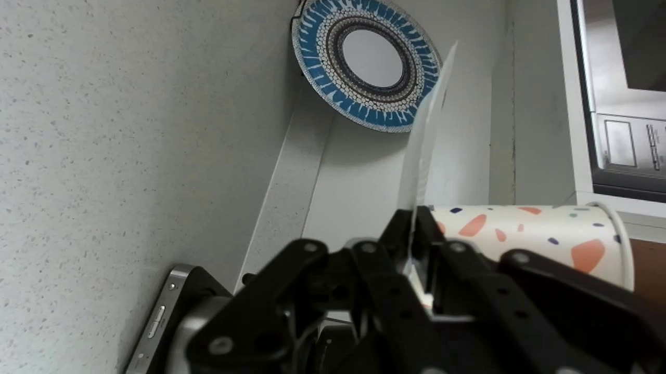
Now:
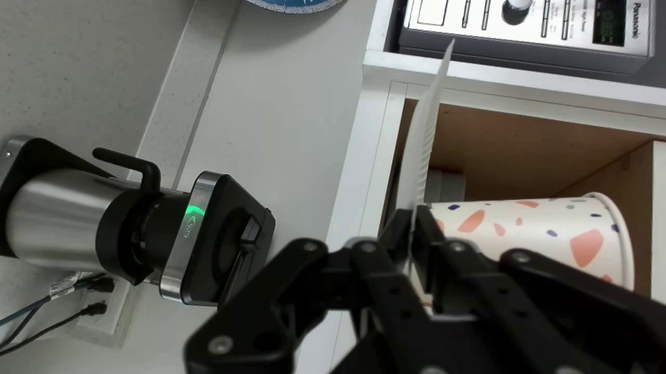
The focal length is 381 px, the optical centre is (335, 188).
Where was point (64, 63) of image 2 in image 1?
[212, 187]
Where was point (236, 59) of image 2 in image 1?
[334, 174]
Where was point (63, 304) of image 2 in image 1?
out of view
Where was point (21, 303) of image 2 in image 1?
out of view
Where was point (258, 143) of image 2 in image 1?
hidden
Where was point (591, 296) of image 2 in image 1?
on the gripper
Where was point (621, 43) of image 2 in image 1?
out of view
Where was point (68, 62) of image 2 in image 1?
[214, 186]
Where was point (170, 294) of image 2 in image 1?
out of view
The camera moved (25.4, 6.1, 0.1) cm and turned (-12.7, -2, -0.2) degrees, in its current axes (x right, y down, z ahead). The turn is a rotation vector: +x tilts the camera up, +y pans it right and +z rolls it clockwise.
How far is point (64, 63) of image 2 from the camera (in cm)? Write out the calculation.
In image 1: (212, 187)
Lens distortion: small
Corrected for the turn = (212, 187) rotated by (12.7, 2, 0.2) degrees = (224, 101)
Shift in x = 224 - 64 = 160 px
Pixels from centre = 224 - 335 = -111 px
Depth = (focal length × move right - pixels from centre × move ahead) / shift = (381 × 25.4 - (-111) × 0.1) / 160 = (9677.4 - (-11.1)) / 160 = 9688.5 / 160 = 60.6 cm
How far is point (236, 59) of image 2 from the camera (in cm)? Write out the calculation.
In image 1: (334, 174)
Lens distortion: small
Corrected for the turn = (334, 174) rotated by (12.7, 2, 0.2) degrees = (348, 87)
Shift in x = 348 - 236 = 112 px
Pixels from centre = 348 - 335 = 13 px
Depth = (focal length × move right - pixels from centre × move ahead) / shift = (381 × 25.4 - 13 × 0.1) / 112 = (9677.4 - 1.3) / 112 = 9676.1 / 112 = 86.4 cm
